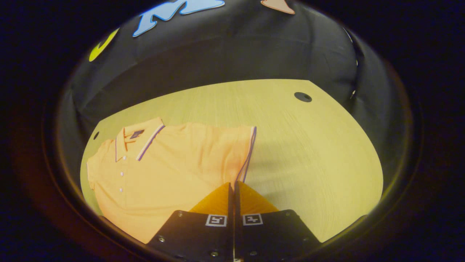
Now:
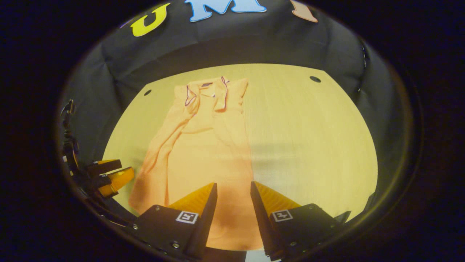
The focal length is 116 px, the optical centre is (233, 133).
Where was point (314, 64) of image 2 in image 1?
[296, 73]
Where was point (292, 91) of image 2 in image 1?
[270, 133]
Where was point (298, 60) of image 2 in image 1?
[272, 70]
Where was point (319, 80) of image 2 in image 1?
[309, 98]
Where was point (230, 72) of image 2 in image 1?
[171, 104]
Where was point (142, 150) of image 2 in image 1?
out of view
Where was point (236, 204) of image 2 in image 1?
out of view
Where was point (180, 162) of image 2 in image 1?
out of view
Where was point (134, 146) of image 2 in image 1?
out of view
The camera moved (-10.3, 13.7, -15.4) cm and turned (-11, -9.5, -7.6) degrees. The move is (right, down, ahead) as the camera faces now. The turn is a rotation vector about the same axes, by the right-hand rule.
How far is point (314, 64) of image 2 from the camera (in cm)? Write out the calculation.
Same point in image 1: (296, 73)
Lens distortion: too large to triangulate
Depth ≈ 40.8 cm
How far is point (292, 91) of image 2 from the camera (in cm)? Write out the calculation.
Same point in image 1: (270, 133)
Lens distortion: too large to triangulate
Depth ≈ 33.6 cm
